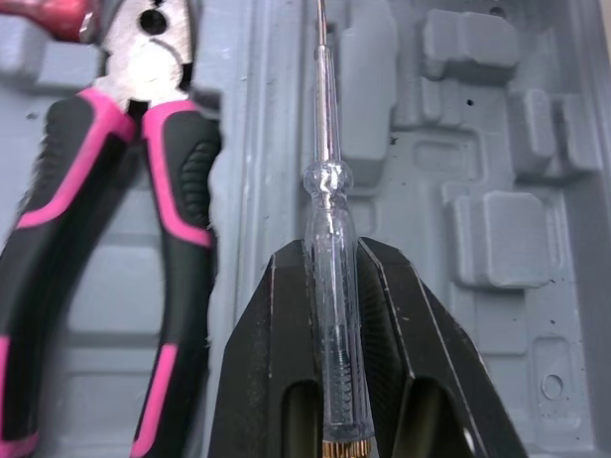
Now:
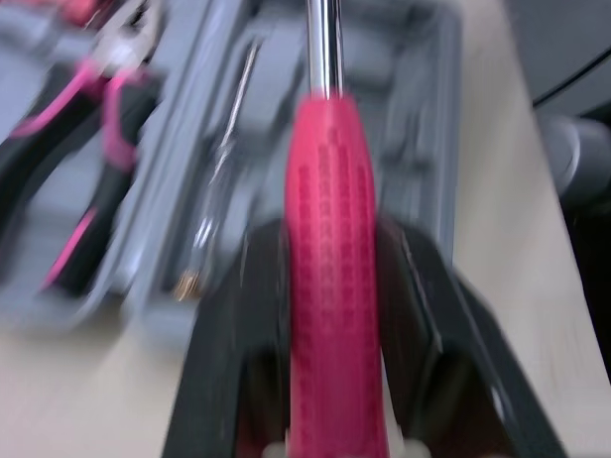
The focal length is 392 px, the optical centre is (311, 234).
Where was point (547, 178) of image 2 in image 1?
out of view
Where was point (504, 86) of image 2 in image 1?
out of view
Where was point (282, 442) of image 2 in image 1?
on the gripper
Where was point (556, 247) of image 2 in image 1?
out of view
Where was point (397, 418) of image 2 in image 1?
on the gripper
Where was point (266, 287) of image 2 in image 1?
on the gripper
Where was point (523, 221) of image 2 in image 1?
out of view
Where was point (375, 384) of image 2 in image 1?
on the gripper
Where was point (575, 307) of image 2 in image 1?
out of view
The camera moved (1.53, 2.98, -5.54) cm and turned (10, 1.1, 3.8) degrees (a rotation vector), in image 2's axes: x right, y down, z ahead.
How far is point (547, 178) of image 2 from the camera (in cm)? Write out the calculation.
Same point in image 1: out of view, so can't triangulate
Depth ≈ 21.8 cm
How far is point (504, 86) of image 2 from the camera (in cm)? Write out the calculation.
Same point in image 1: out of view, so can't triangulate
Depth ≈ 24.4 cm
